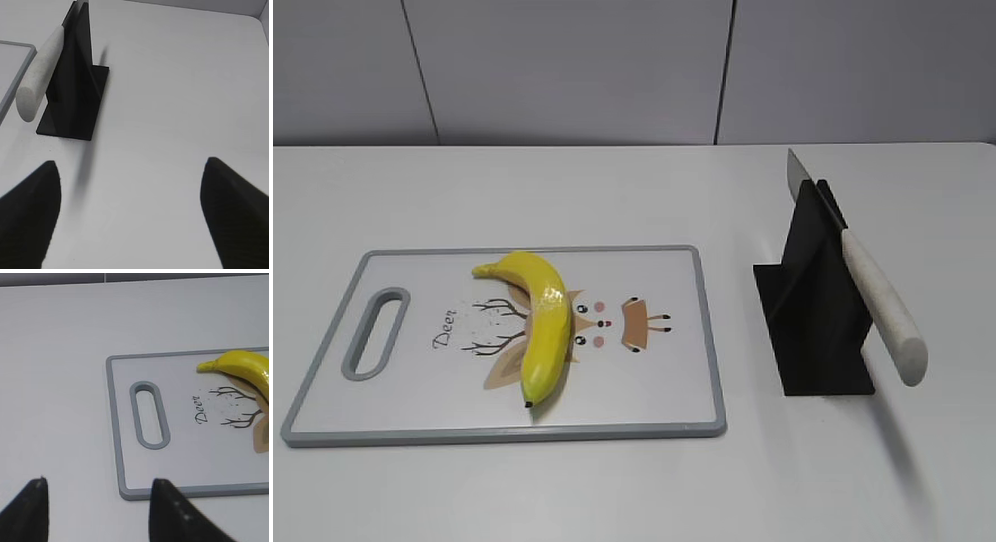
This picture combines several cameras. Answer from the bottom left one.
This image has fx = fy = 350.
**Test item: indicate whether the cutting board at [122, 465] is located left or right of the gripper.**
right

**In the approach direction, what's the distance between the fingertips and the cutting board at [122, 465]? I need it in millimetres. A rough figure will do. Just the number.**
251

